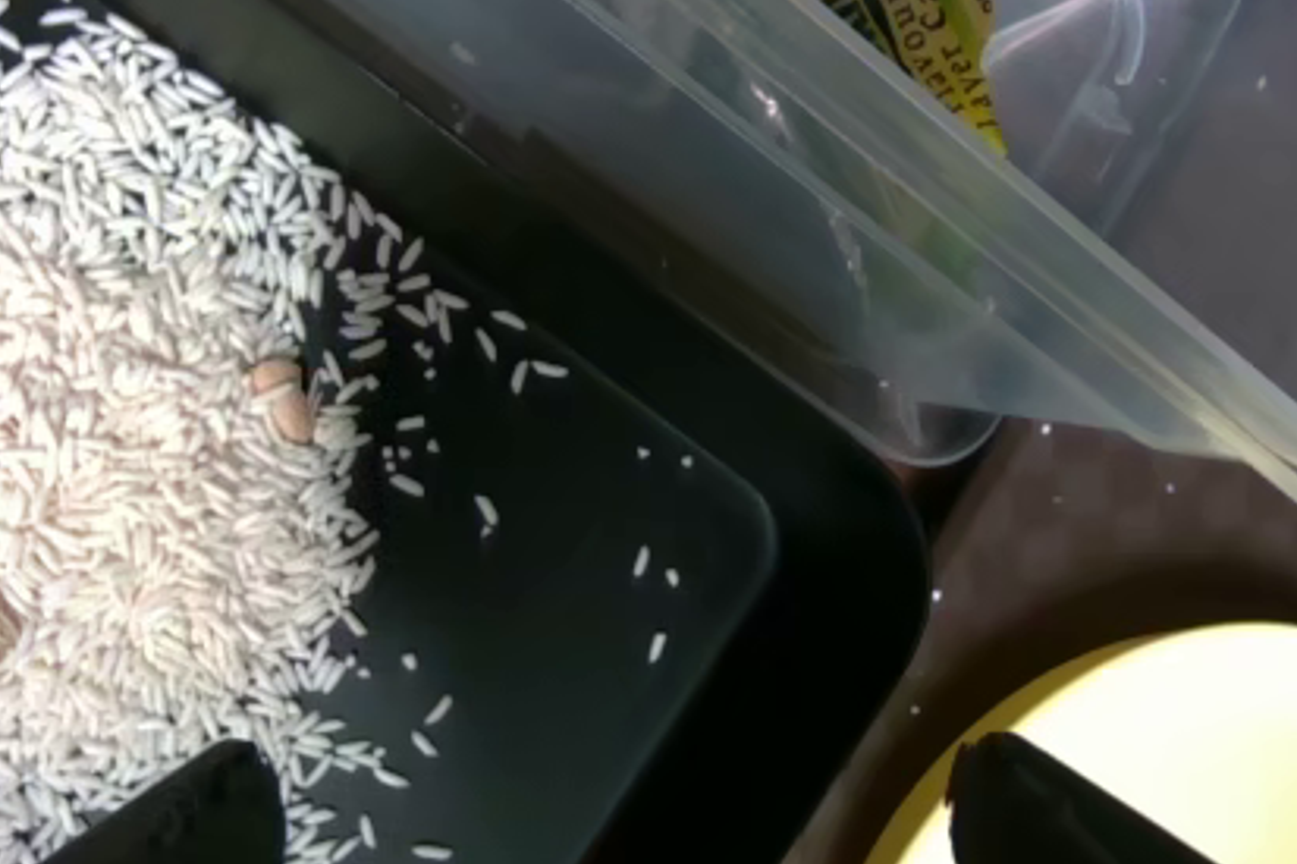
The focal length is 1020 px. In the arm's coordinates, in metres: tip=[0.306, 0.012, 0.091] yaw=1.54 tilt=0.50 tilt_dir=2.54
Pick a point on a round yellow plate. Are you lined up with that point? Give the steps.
Round yellow plate: pixel (1245, 727)
Where the gripper would land: (450, 589)
Offset right in the picture: about 0.185 m
Offset up in the picture: about -0.039 m
Picture right, in the arm's axes = (cos(yaw), sin(yaw)) = (cos(1.54), sin(1.54)) = (0.031, 1.000)
Picture up, in the arm's axes = (-sin(yaw), cos(yaw)) = (-1.000, 0.031)
Move = offset right * picture right + offset up * picture up = 0.185 * (0.031, 1.000) + (-0.039) * (-1.000, 0.031) = (0.045, 0.184) m
Target = tip + move = (0.306, 0.012) + (0.045, 0.184) = (0.351, 0.196) m
Distance to move = sqrt(0.045^2 + 0.184^2) = 0.189 m
Lined up (within 0.02 m)? 0.189 >= 0.02, so no
